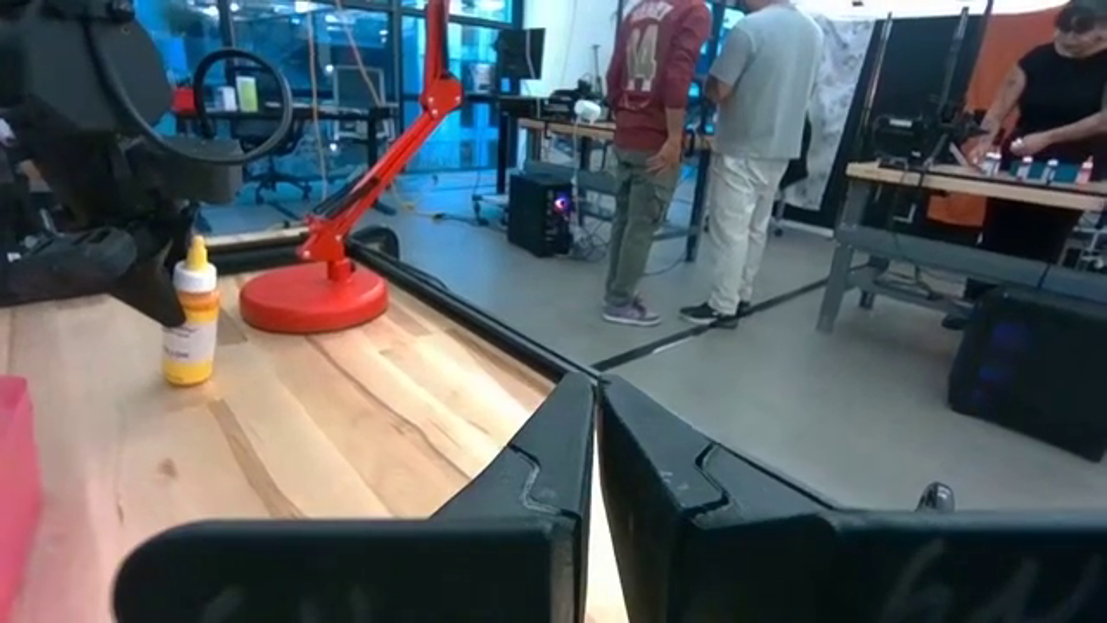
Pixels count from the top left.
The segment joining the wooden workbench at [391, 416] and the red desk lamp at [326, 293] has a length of 21.8 cm.
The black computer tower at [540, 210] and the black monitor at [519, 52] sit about 117.2 cm from each other.
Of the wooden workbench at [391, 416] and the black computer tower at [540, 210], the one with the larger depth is the black computer tower.
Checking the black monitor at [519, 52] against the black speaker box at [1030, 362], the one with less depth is the black speaker box.
